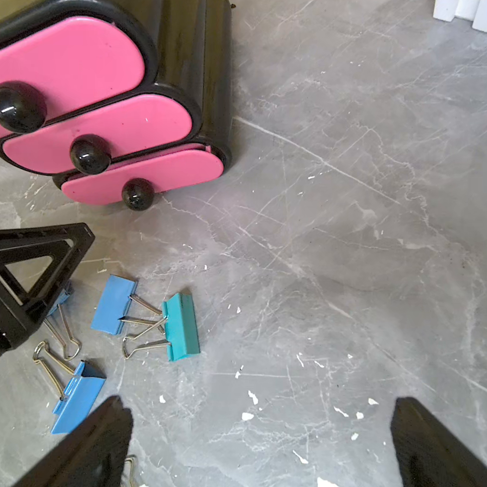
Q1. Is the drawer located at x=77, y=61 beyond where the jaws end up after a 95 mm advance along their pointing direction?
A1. yes

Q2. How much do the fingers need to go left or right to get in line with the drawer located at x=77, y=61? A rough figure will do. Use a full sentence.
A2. Measured sideways from the fingers, the position of the drawer located at x=77, y=61 is 0.12 m to the left.

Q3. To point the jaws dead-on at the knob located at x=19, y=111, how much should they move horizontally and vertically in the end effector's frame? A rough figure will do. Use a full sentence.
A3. The in-plane displacement from the gripper axis to the knob located at x=19, y=111 amounts to 0.16 m to the left and 0.06 m up.

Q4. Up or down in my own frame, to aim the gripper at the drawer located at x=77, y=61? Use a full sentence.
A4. In the gripper's own frame, the vertical direction toward the drawer located at x=77, y=61 is up.

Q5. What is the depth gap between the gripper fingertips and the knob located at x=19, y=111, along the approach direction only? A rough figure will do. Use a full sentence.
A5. The axial distance from the jaws to the knob located at x=19, y=111 is 0.15 m.

